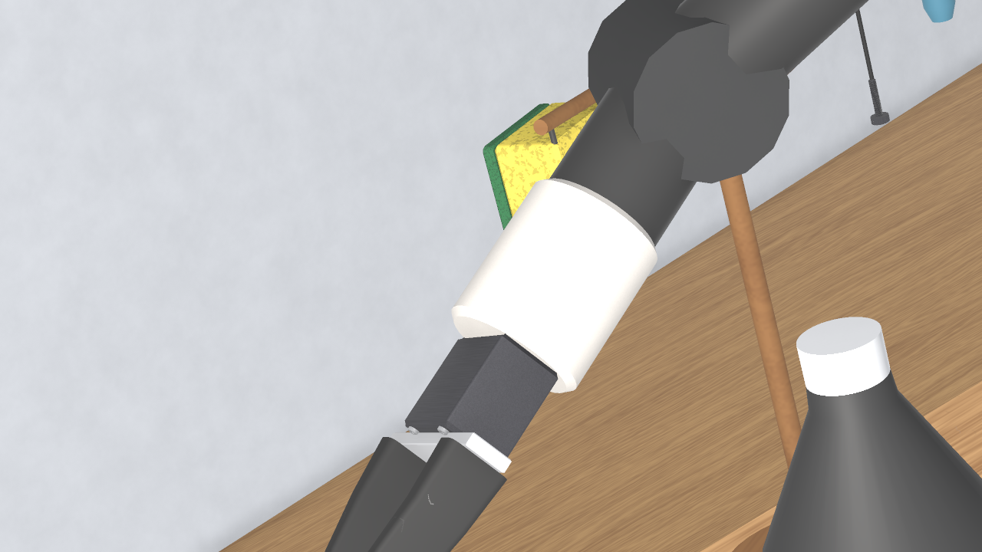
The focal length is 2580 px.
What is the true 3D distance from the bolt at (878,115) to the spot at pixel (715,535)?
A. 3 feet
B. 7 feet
B
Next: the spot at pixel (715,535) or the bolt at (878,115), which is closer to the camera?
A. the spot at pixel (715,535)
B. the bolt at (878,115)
B
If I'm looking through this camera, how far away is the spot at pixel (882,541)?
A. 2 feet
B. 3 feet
B
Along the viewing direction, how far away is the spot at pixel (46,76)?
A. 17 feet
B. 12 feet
B
